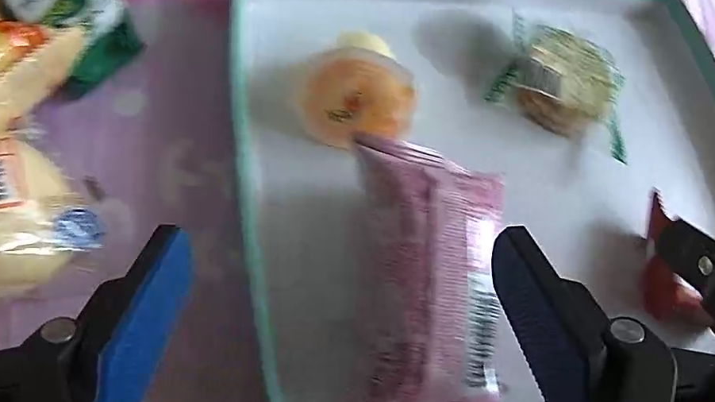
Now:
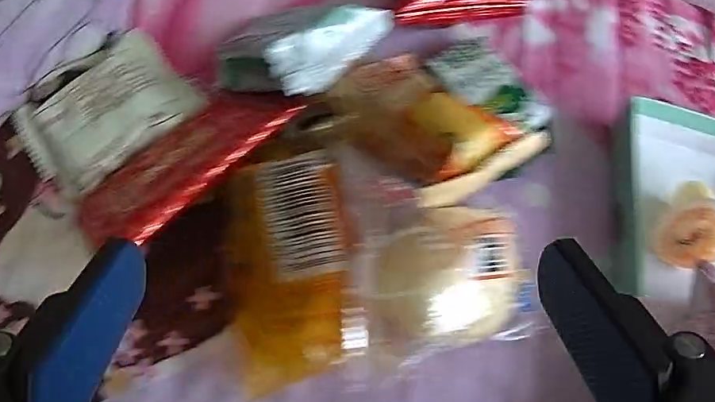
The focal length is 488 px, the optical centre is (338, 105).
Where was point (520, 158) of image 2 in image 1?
[57, 62]
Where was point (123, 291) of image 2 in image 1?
on the gripper
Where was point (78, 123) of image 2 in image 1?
out of view
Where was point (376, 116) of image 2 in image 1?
out of view
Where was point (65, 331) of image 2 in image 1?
on the gripper
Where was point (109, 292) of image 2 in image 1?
on the gripper
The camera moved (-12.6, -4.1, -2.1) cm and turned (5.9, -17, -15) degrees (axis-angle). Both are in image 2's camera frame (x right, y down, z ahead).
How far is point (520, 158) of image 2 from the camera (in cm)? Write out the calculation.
Same point in image 1: (57, 62)
Lens distortion: too large to triangulate
Depth by eye ≈ 20.3 cm
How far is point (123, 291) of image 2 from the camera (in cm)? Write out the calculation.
Same point in image 1: it moves with the camera, so can't triangulate
Depth by eye ≈ 9.3 cm
